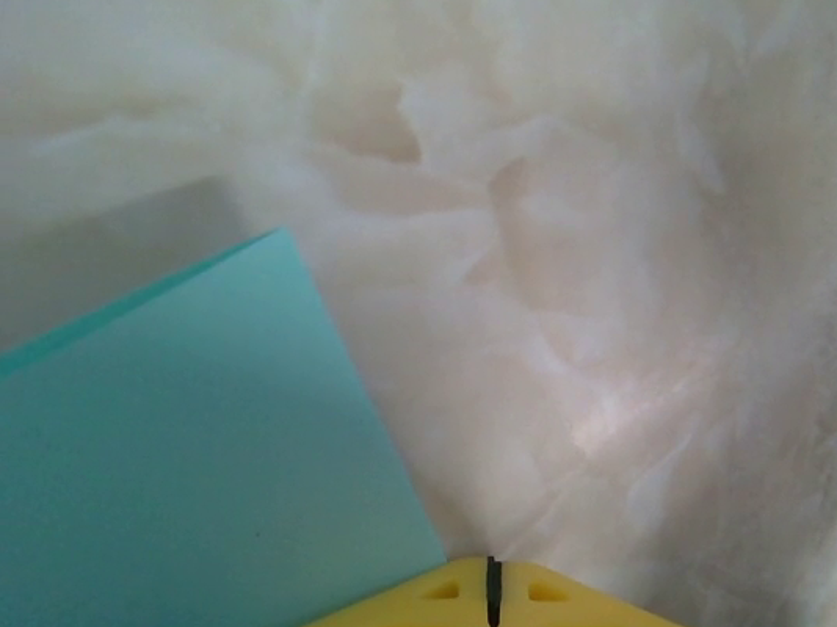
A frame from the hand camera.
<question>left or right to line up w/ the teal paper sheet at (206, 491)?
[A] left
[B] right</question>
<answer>[A] left</answer>
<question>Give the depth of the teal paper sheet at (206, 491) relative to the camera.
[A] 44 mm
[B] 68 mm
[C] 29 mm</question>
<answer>[B] 68 mm</answer>
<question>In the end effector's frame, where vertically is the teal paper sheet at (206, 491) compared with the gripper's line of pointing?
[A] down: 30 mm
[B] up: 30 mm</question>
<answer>[B] up: 30 mm</answer>
